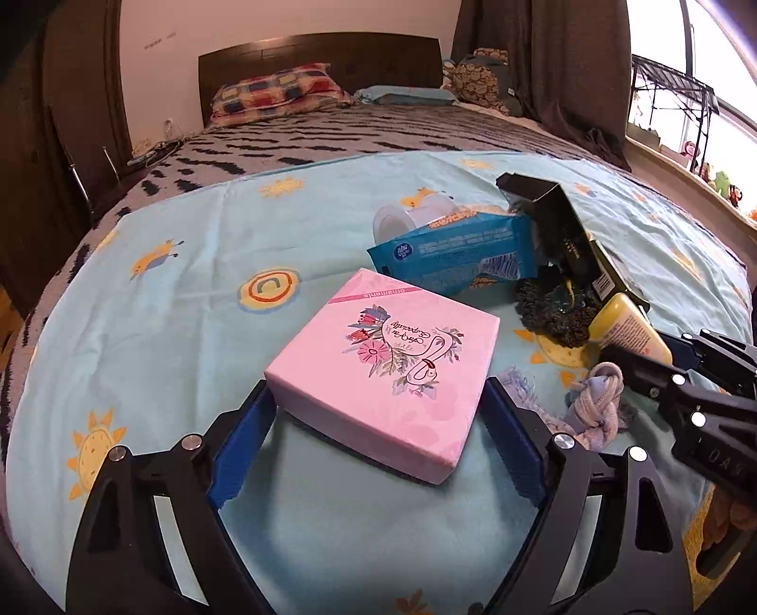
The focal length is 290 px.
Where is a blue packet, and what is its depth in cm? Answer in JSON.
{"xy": [440, 257], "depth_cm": 15.3}
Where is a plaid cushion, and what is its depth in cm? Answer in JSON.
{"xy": [303, 88], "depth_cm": 104.7}
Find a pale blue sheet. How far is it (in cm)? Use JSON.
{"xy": [169, 347], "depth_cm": 14.8}
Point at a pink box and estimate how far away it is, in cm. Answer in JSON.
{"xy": [387, 370], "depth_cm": 10.4}
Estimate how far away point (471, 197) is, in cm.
29.4
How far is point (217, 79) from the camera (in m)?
1.048
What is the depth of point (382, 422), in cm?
9.0
